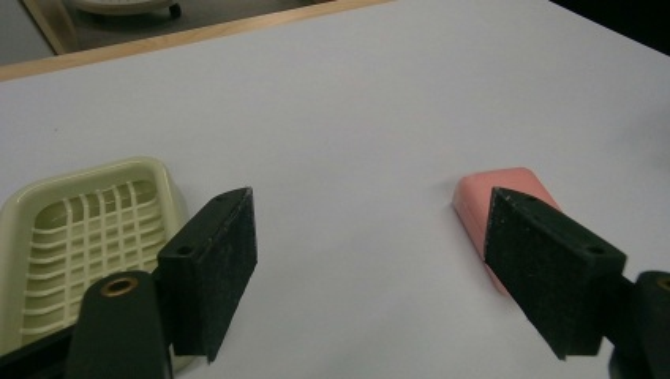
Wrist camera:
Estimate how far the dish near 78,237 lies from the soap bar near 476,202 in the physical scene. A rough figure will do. 23cm.
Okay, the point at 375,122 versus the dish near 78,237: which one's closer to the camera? The dish near 78,237.
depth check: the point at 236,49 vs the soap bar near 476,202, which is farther The point at 236,49.
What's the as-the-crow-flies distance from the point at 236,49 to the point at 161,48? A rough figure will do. 9cm.
